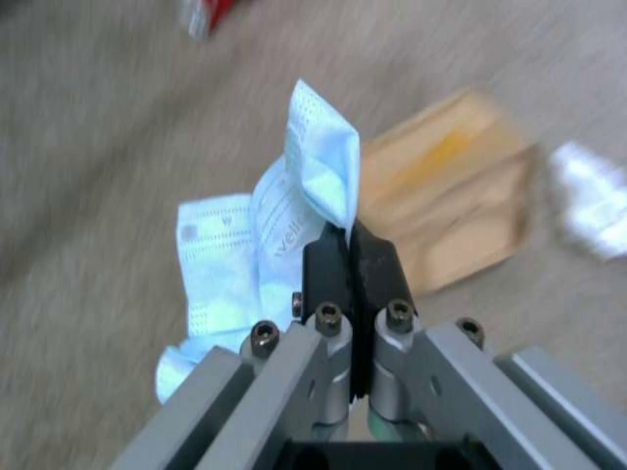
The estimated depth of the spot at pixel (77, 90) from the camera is 45.6 centimetres.
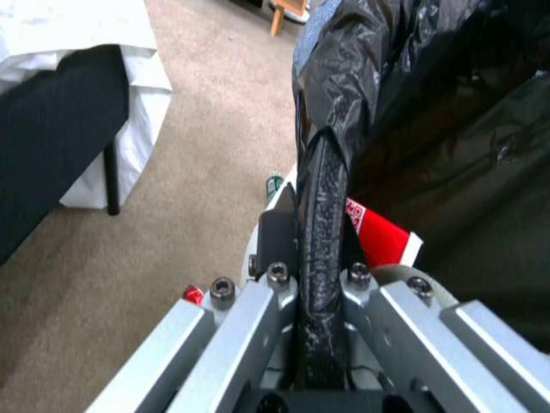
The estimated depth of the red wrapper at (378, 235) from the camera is 16.1 centimetres.
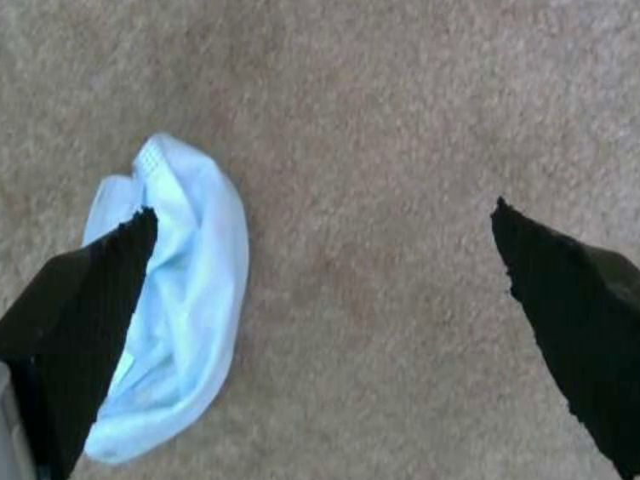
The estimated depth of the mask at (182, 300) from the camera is 16.8 centimetres.
